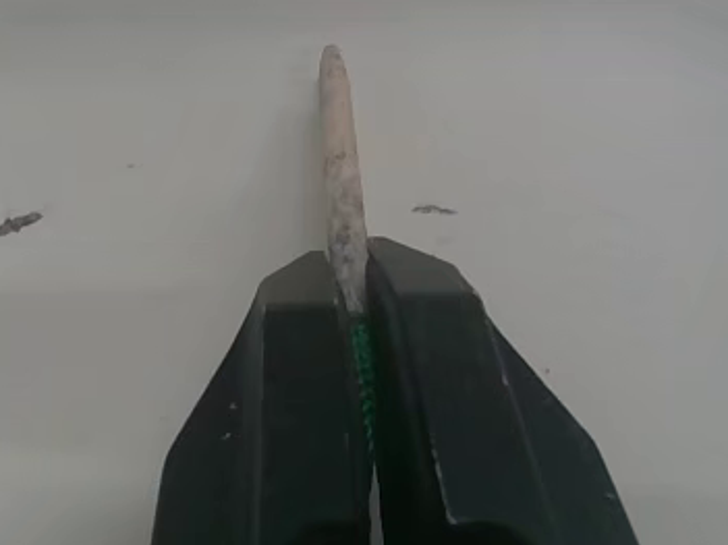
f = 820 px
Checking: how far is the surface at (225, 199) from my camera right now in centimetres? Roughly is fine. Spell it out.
Twelve centimetres

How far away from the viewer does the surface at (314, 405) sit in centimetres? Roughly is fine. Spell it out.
Seven centimetres

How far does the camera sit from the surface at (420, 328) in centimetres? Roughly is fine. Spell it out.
Seven centimetres

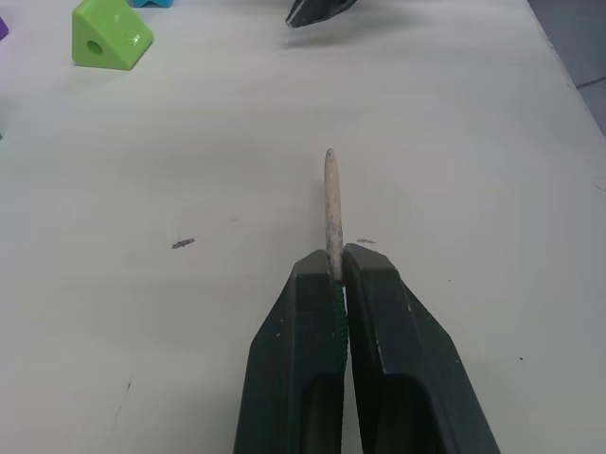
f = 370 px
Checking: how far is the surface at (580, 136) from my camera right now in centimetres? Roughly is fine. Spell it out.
Fifteen centimetres

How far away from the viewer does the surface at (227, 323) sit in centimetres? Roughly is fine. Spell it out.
Eleven centimetres

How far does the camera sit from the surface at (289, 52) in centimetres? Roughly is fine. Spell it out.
Nineteen centimetres

